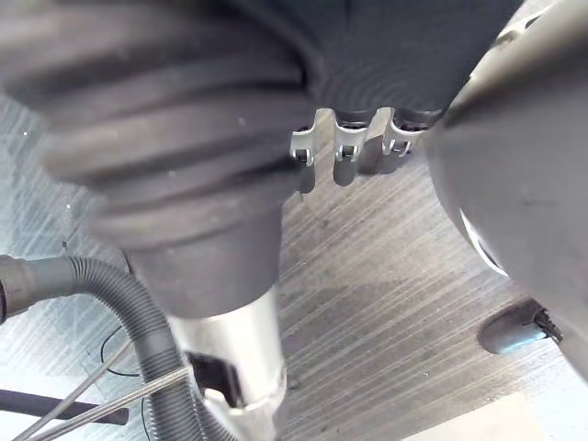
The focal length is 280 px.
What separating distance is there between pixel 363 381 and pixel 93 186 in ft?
2.378

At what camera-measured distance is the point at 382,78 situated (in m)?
0.070

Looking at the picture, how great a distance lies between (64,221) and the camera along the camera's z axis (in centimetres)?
79.7

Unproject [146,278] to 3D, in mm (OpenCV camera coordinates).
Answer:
(-26, 9, 52)

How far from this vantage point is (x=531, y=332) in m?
0.491

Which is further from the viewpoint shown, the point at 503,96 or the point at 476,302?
the point at 476,302

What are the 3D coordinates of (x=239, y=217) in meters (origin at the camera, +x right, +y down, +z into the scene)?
(-0.009, -0.003, 0.052)

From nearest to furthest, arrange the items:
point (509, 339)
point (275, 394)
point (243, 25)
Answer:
point (243, 25) < point (275, 394) < point (509, 339)

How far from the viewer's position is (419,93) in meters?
0.074

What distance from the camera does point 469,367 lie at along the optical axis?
1.903 ft

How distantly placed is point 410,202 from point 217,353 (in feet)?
1.802

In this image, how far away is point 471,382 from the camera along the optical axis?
22.93 inches

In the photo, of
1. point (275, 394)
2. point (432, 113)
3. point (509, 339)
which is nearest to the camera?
point (275, 394)

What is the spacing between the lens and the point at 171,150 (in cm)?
4.4

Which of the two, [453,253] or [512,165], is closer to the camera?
[512,165]

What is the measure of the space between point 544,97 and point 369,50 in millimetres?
76

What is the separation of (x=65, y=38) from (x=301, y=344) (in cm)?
69.7

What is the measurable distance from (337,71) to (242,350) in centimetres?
6.7

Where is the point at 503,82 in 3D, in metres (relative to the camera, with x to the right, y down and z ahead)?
(0.085, -0.059, 0.109)

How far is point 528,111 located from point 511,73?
0.058 feet

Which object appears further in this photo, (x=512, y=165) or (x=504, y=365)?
(x=504, y=365)

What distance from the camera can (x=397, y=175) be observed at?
1.737 ft

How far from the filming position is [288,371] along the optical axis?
27.13 inches
